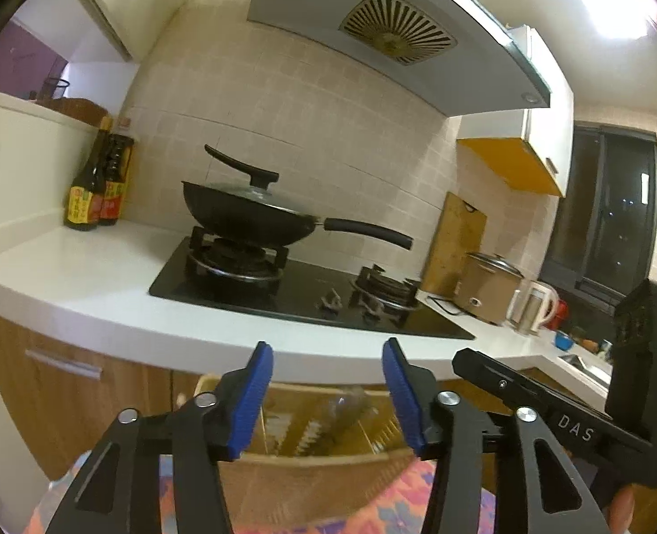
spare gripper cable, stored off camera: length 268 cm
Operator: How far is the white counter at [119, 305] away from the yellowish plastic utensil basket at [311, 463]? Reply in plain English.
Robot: Estimated: 29.4 centimetres.
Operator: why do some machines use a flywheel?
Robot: It stores rotational energy and smooths out changes in speed.
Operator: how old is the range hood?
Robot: can't tell from the photo
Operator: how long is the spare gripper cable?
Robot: 268 cm
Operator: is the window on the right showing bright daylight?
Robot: no, it's dark
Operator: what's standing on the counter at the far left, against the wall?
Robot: Two dark bottles with yellow and red labels.
